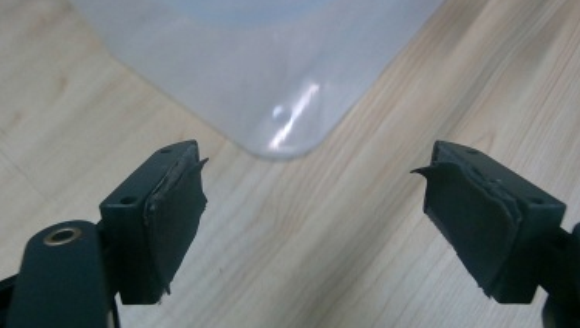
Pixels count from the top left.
Along the camera's viewing axis, the surface at (70, 184) is 0.175m out.
Seen from the camera, the surface at (444, 62) lies at a depth of 0.196m.
The estimated distance from the surface at (121, 229) to the surface at (70, 184) is 0.135m.
The estimated depth of the surface at (121, 229) from the camera is 0.068m.
